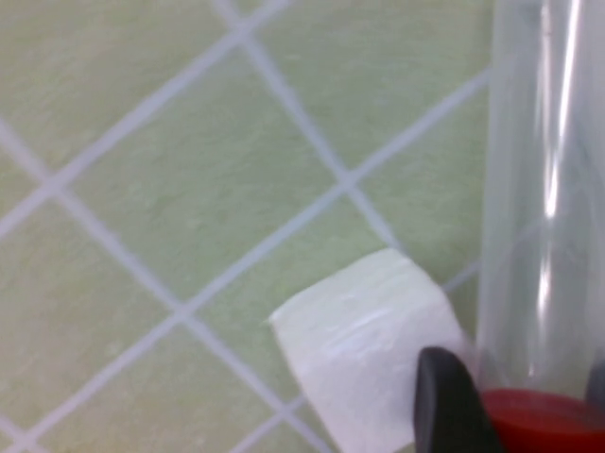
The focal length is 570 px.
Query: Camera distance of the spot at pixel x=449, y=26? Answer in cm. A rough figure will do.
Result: approx. 14 cm
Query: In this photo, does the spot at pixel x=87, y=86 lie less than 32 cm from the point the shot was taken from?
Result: yes
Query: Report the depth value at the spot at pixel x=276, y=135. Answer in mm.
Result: approx. 145 mm
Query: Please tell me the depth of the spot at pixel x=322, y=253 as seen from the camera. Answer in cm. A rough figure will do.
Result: approx. 16 cm
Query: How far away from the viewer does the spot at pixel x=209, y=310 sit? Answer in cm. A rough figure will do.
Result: approx. 16 cm
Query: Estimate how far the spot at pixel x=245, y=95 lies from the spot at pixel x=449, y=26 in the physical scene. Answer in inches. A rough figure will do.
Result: approx. 2 in
